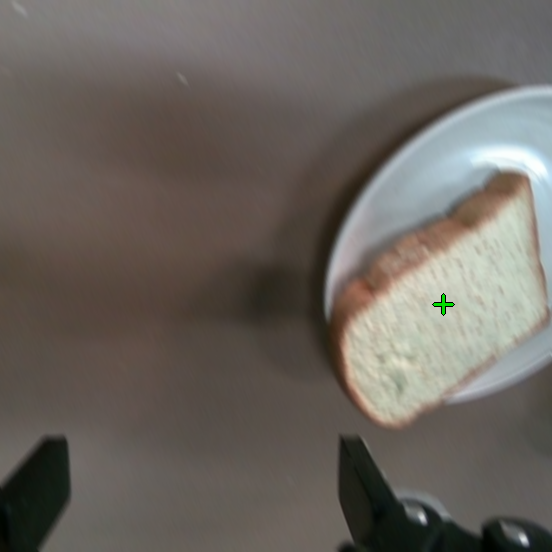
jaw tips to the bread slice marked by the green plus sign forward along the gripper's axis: 0.093 meters
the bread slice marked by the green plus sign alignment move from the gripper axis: right 0.126 meters; up 0.037 meters
